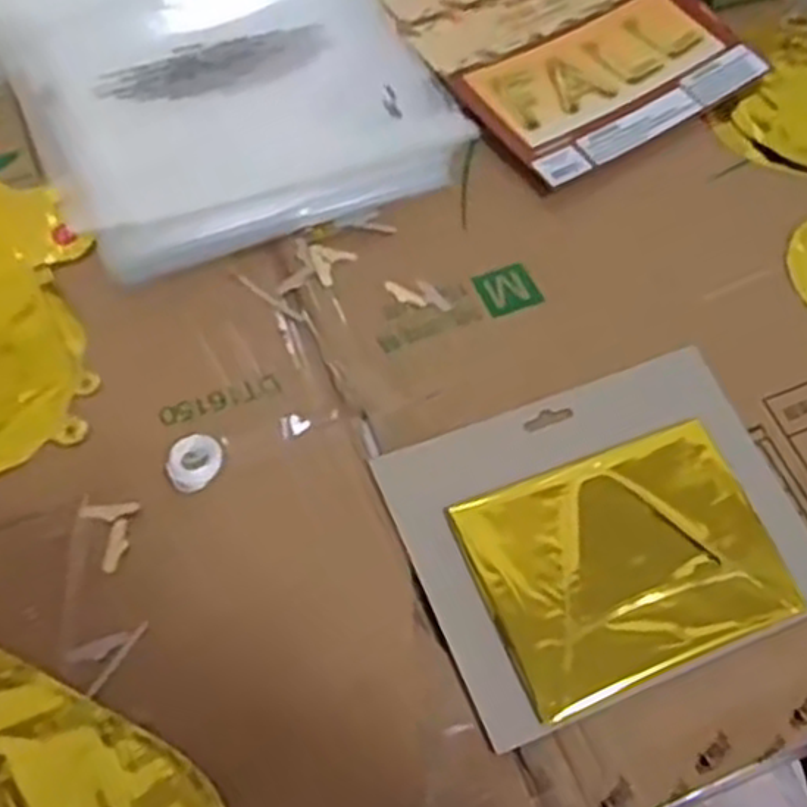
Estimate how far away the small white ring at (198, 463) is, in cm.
48.4
